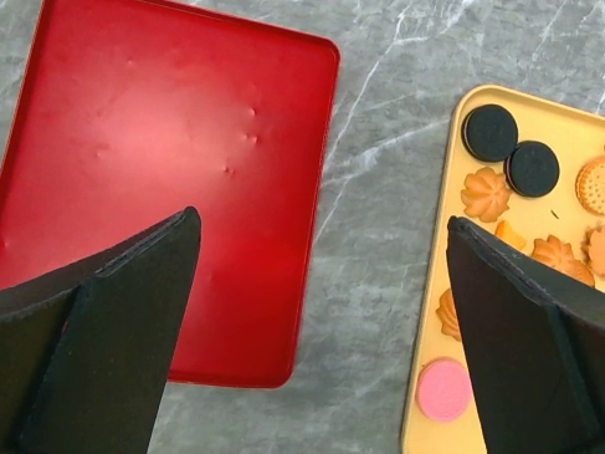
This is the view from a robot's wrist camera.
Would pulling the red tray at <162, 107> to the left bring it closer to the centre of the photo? no
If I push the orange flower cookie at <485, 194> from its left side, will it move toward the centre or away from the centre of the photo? away from the centre
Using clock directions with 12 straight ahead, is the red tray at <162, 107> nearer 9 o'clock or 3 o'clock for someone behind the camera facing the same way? 9 o'clock
